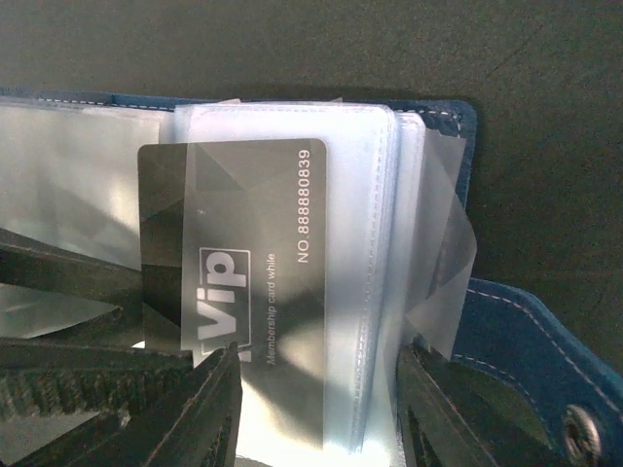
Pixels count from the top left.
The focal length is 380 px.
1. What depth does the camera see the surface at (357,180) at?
0.084 meters
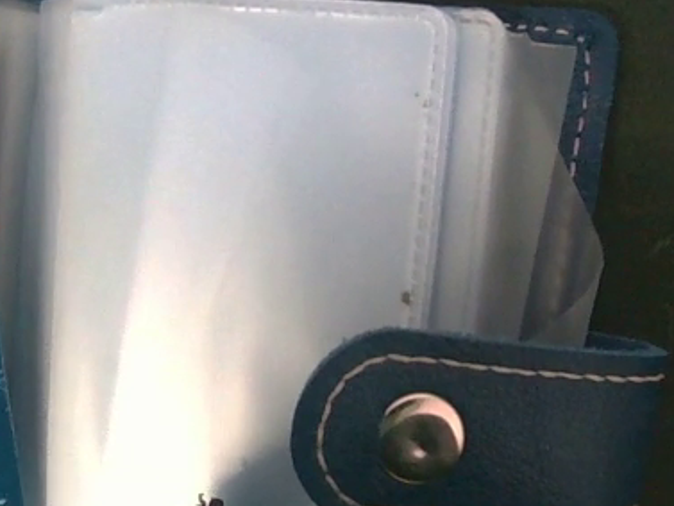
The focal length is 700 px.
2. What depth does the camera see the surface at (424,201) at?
0.087 meters
